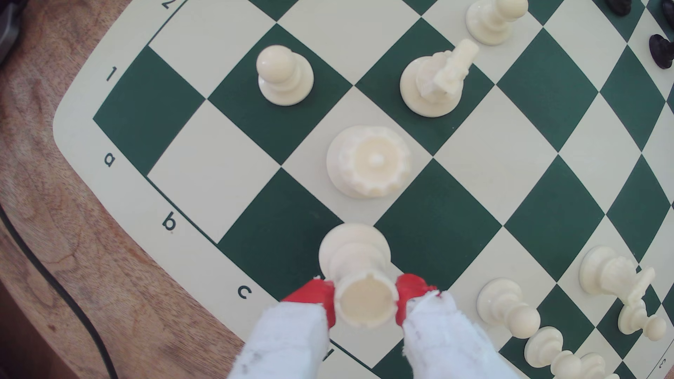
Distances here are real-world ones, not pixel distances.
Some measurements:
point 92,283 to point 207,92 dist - 3.7 in
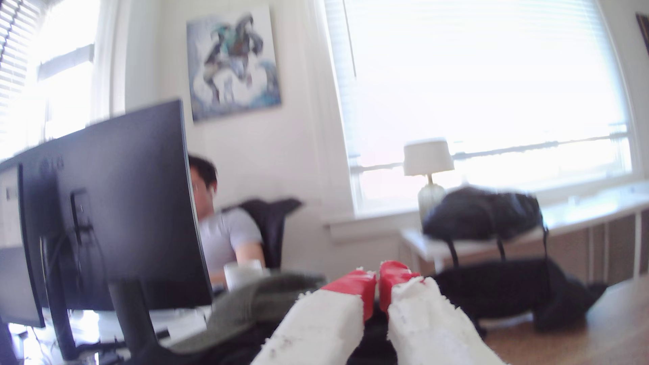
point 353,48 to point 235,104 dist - 25.7 in
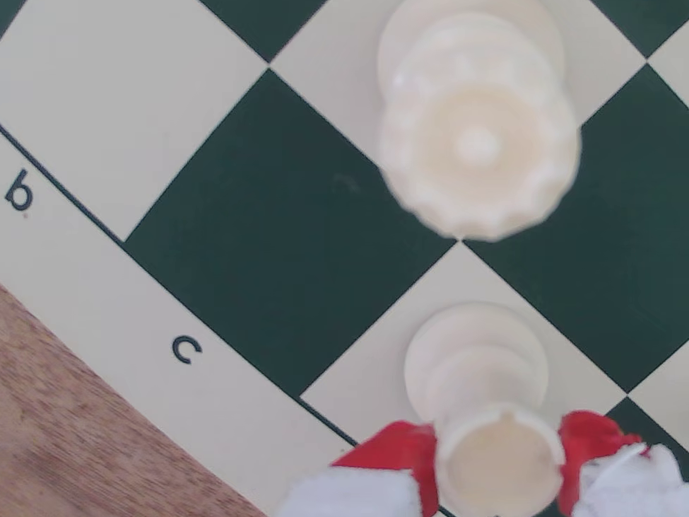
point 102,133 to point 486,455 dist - 2.8 in
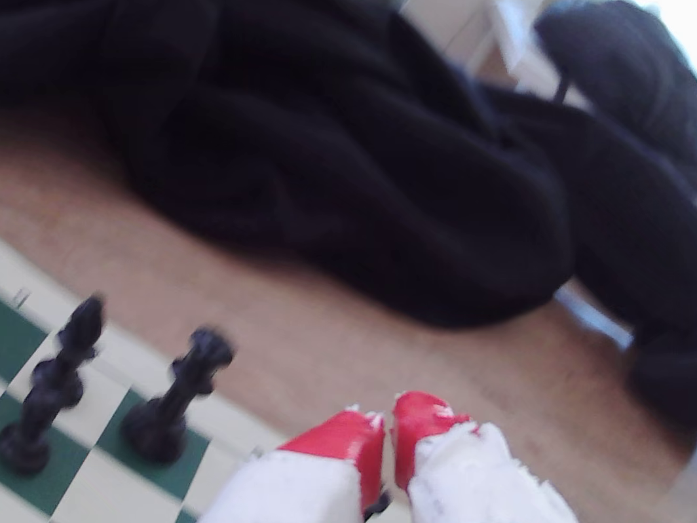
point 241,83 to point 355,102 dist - 2.2 in
